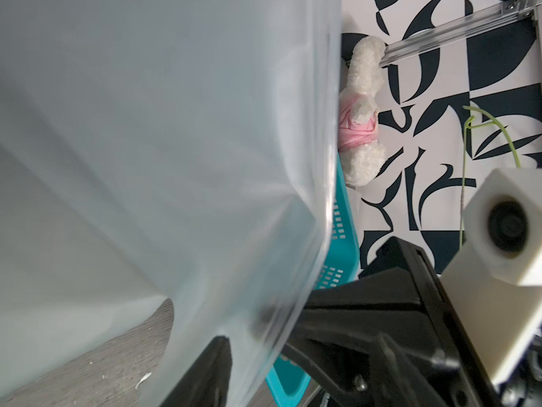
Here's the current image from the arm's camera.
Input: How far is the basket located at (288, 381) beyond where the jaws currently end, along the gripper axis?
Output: Something like 110 millimetres.
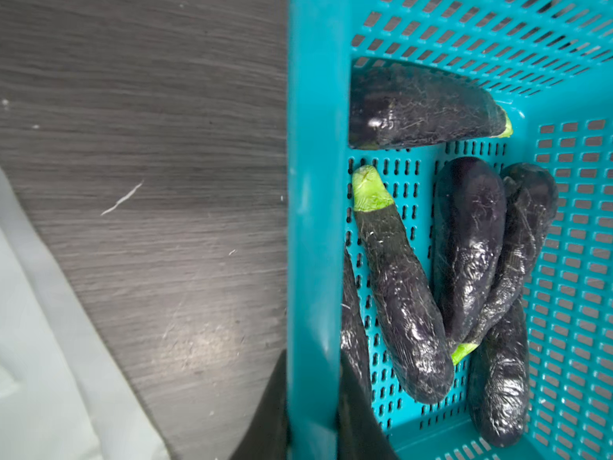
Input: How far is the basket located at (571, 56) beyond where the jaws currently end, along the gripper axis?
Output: Something like 101 millimetres.
